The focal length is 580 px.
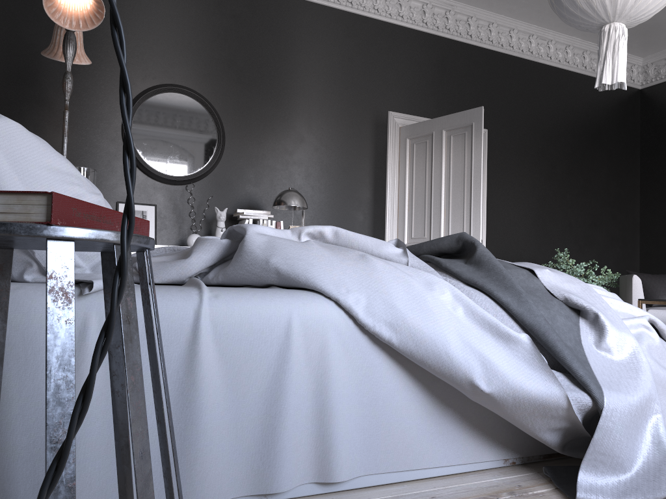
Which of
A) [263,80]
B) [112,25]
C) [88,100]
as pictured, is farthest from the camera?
[263,80]

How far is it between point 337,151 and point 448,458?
15.0 ft

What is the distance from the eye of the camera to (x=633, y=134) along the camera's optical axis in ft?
26.7

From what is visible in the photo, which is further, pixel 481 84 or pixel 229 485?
pixel 481 84

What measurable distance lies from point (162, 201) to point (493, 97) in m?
4.18

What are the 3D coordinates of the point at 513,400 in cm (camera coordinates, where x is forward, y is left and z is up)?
(167, -52, -41)

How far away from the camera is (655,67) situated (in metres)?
7.96

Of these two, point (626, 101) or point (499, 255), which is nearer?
point (499, 255)

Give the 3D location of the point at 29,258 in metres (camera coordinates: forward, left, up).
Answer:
(1.49, 0.79, 0.01)

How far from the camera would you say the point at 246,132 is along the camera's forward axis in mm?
5598

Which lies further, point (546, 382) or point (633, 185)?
point (633, 185)

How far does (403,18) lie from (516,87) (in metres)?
1.76

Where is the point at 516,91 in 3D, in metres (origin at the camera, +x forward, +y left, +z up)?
(7.17, -2.29, 2.11)

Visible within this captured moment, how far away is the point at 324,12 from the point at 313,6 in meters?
0.13

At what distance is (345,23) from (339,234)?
185 inches

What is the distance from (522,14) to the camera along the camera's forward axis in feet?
22.6

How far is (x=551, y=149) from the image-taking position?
24.3ft

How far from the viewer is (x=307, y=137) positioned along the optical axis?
5.89m

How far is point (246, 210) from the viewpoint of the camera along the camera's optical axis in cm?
525

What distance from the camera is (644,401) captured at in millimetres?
1725

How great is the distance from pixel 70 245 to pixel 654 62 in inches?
356

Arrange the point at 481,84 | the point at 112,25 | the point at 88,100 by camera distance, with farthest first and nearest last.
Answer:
1. the point at 481,84
2. the point at 88,100
3. the point at 112,25

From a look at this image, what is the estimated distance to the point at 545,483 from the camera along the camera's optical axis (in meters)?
1.80
